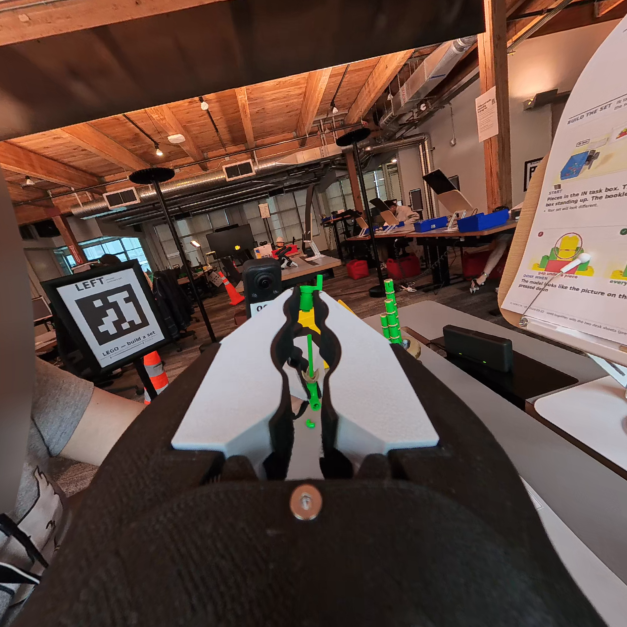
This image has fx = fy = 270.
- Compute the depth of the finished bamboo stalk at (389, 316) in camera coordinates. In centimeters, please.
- It's 52.0 cm away.
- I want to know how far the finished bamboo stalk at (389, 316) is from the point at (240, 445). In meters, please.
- Somewhere around 0.484 m.
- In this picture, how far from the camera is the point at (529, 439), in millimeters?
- 345 mm or so.
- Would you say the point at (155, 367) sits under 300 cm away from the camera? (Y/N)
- Y
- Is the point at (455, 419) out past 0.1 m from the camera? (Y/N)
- N
